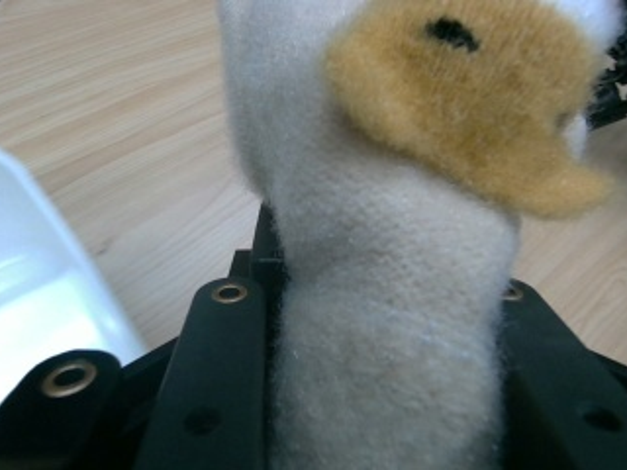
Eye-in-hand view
[request] Estimate the true distance between the plush toy near 386,324 and the spot at 157,308. (Unit: cm) Round it. Spell it out.
[reply] Twenty-two centimetres
[request] Which one is more distant from the lens: the spot at 157,308 or the spot at 426,187?
[reply] The spot at 157,308
[request] Find the depth of the plush toy near 386,324. (Unit: cm) Round it. Spell it out.
[reply] Six centimetres
